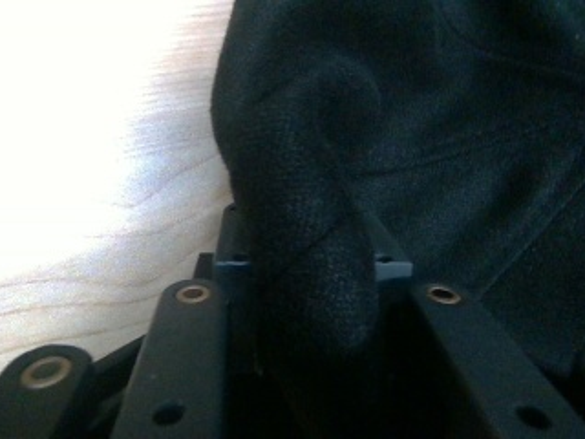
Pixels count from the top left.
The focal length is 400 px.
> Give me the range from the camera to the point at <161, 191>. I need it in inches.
5.0 inches
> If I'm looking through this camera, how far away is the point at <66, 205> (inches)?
4.6 inches
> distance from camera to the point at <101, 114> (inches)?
5.0 inches
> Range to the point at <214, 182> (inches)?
5.3 inches
